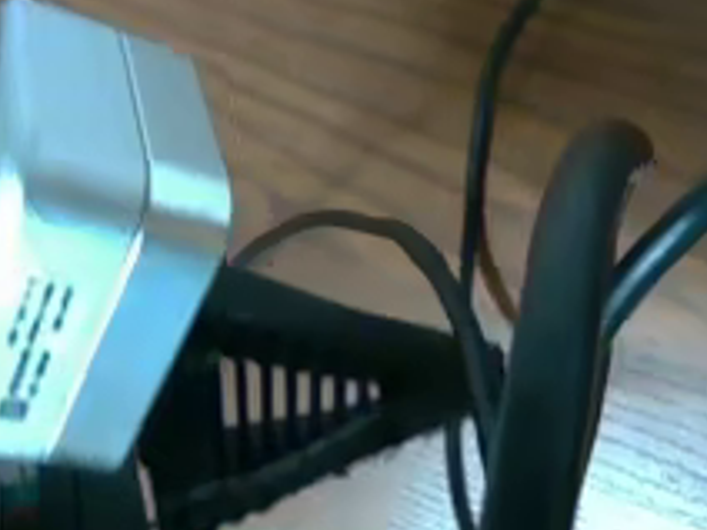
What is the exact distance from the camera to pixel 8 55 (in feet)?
0.398

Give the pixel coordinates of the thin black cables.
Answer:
[535,401]

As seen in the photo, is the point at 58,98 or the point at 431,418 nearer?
the point at 58,98

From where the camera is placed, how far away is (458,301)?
1.056 ft

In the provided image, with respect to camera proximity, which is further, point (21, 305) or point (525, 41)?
point (525, 41)

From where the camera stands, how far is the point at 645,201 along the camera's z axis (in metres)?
0.296

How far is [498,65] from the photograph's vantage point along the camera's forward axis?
318 mm

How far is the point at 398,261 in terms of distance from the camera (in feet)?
1.108

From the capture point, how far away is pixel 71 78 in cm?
12.2

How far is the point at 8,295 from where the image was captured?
0.115 m

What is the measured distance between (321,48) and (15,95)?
0.242m

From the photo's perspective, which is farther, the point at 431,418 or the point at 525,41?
the point at 525,41

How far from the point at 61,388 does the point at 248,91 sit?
25.3 centimetres

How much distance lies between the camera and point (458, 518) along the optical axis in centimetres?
32.7

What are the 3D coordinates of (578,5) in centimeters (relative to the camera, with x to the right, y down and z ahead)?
(6.4, -7.3, 30.5)

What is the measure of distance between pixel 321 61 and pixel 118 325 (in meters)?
0.243

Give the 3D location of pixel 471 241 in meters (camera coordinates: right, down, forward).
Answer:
(0.036, -0.007, 0.325)
